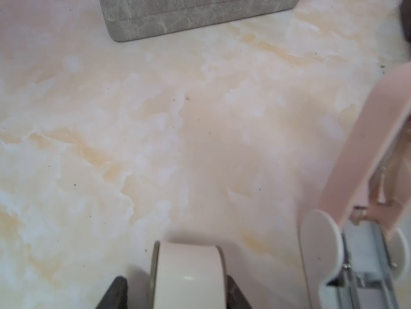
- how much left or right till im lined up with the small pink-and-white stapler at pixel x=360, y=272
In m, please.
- 0.073 metres right.
